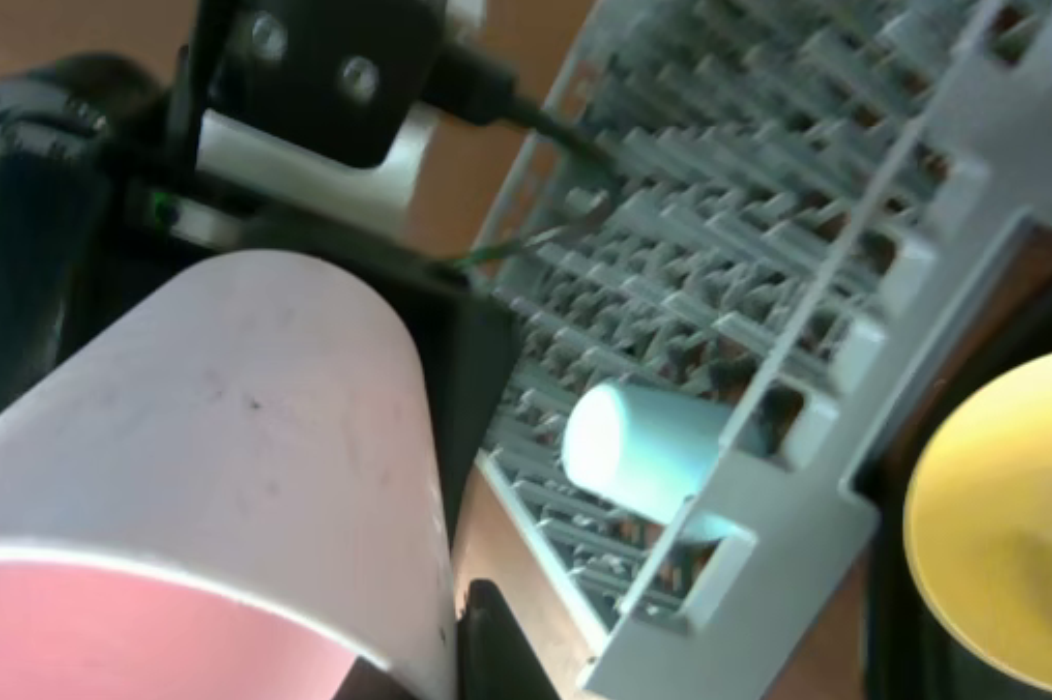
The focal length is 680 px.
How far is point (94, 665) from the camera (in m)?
0.102
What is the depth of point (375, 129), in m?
0.146
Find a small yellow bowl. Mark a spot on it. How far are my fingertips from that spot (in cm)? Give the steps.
Where the fingertips would meet: pixel (446, 612), depth ≈ 9.5 cm
Small yellow bowl: pixel (1013, 487), depth ≈ 27.0 cm
Forward = object depth − fingertip depth = 27.0 − 9.5 = 17.5 cm
Right of the fingertips ≈ 23.0 cm
Down from the fingertips ≈ 1.5 cm
Straight-line distance = √(forward² + right² + down²) = √(17.5² + 23.0² + 1.5²) = 28.9 cm
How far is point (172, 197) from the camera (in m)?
0.153
